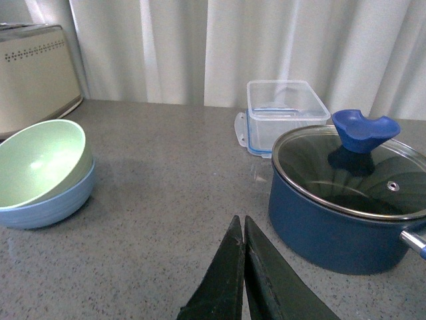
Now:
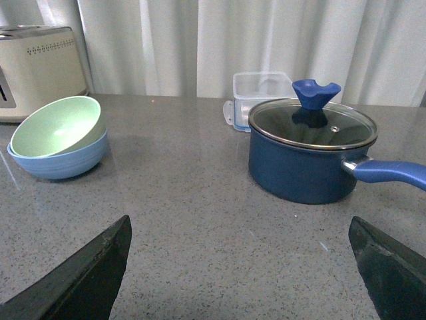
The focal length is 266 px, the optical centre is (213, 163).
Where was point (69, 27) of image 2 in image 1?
[59, 26]
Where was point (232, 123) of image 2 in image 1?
[246, 144]
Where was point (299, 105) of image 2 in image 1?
[336, 137]
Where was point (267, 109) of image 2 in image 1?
[293, 142]
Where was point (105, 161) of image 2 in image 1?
[95, 196]
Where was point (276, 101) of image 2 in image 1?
[305, 129]
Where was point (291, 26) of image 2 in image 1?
[316, 27]
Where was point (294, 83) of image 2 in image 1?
[334, 116]
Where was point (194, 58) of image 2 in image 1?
[202, 62]
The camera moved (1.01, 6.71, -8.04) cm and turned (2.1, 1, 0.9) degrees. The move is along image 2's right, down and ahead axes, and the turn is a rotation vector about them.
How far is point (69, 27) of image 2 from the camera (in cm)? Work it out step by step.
Same point in image 1: (59, 26)
Lens distortion: small
With the camera's turn undone = (59, 26) rotated by (-2.1, -1, -0.9) degrees = (54, 39)
Parallax in x = 54 - 69 = -15 px
Pixels from centre = 54 - 213 = -159 px
Depth = (focal length * move right - pixels from centre * move ahead) / parallax = (266 * 1.01 - (-159) * (-8.04)) / (-15) = (268.66 - 1278.36) / (-15) = -1009.7 / (-15) = 67.3 cm
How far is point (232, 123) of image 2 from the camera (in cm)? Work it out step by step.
Same point in image 1: (246, 144)
Lens distortion: small
With the camera's turn undone = (246, 144) rotated by (-2.1, -1, -0.9) degrees = (241, 153)
Parallax in y = 153 - 123 = 30 px
Pixels from centre = 153 - 163 = -10 px
Depth = (focal length * move down - pixels from centre * move ahead) / parallax = (266 * 6.71 - (-10) * (-8.04)) / 30 = (1784.86 - 80.4) / 30 = 1704.46 / 30 = 56.8 cm
